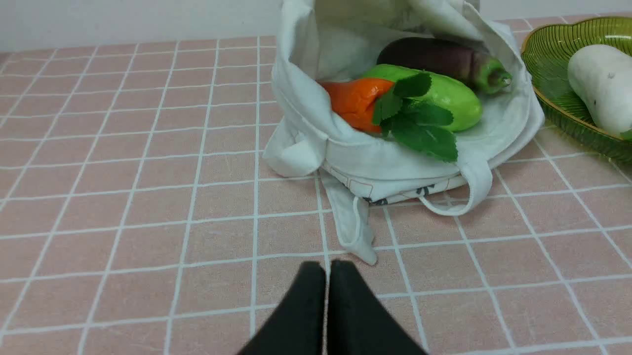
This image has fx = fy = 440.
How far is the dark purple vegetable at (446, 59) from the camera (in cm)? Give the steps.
Actual size ~ 2.6 cm
Endpoints: (443, 74), (451, 42)
Size in the image = sqrt((451 - 443)**2 + (74 - 42)**2) = 33 px
Depth = focal length * actual size / size in the image = 440 * 2.6 / 33 = 34.7 cm
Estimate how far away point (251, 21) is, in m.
0.53
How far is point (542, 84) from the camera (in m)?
0.43
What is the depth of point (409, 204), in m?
0.33
